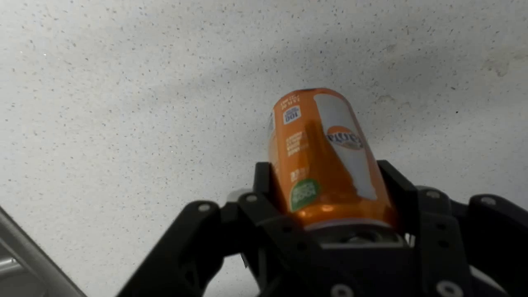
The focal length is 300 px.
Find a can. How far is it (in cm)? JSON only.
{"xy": [319, 156], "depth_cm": 13.5}
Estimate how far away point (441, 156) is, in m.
0.430
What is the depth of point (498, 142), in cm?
42.7
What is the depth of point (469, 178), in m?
0.455
